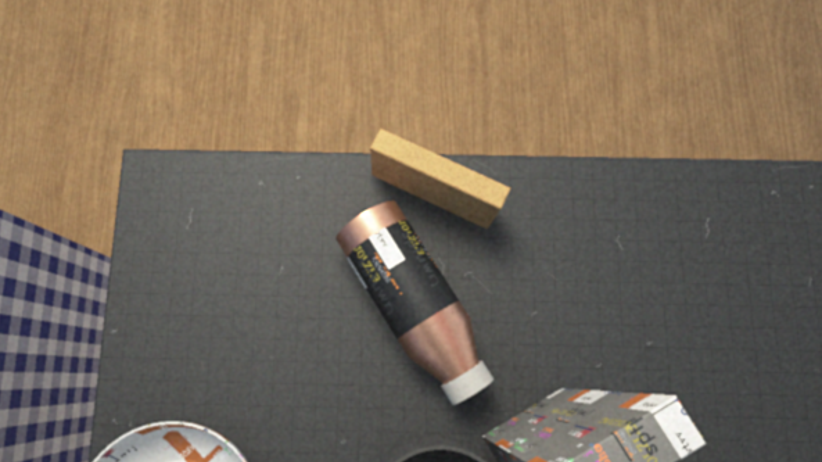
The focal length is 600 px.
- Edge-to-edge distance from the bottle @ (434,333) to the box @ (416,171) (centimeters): 1.7 centimetres
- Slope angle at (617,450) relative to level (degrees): 0 deg
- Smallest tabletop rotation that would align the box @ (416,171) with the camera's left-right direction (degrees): 26 deg
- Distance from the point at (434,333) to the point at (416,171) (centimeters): 10.1 centimetres
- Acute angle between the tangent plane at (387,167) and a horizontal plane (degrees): 90 deg
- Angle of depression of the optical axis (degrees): 76 deg
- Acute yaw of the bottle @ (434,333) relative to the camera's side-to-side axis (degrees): 58 deg
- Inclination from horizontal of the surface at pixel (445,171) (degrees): 0 deg
